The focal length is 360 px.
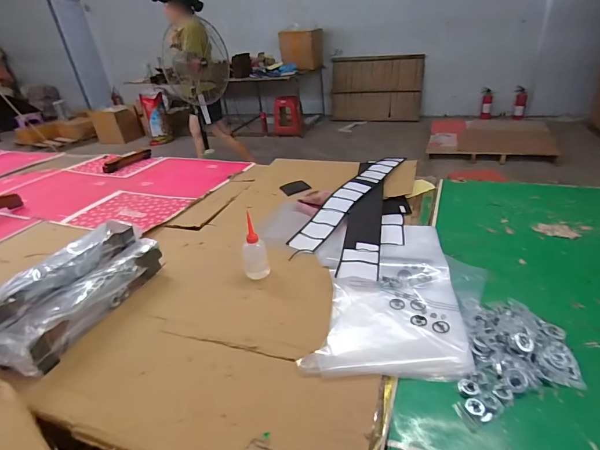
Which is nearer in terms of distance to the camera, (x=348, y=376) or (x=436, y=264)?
(x=348, y=376)

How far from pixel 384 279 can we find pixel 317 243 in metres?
0.224

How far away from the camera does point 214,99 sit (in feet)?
7.704

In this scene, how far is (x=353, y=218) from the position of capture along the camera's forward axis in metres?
1.018

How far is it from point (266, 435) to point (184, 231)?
2.203ft

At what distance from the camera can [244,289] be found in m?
0.861

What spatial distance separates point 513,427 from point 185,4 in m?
2.485

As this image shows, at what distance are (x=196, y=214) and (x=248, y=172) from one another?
1.096 ft

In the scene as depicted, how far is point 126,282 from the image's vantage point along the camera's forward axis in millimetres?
840

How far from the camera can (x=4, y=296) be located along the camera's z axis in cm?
70.1

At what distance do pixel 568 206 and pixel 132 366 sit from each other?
111.2 centimetres

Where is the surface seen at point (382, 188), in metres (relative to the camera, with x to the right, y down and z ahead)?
(0.269, -0.117, 1.152)

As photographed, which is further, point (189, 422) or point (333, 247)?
point (333, 247)

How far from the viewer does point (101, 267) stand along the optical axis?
84.2cm

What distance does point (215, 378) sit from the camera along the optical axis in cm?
66.2

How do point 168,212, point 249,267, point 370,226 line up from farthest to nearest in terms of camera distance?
point 168,212 → point 370,226 → point 249,267

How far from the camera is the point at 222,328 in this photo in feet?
2.522

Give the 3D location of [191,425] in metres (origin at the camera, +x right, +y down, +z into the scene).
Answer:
(-0.176, 0.328, 0.592)

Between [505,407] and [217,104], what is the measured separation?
2.321 m

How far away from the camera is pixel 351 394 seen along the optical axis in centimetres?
60.4

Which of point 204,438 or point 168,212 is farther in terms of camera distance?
point 168,212

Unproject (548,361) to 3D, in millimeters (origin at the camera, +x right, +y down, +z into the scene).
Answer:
(423, 233, 590)

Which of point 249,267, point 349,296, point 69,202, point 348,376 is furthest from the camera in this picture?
point 69,202
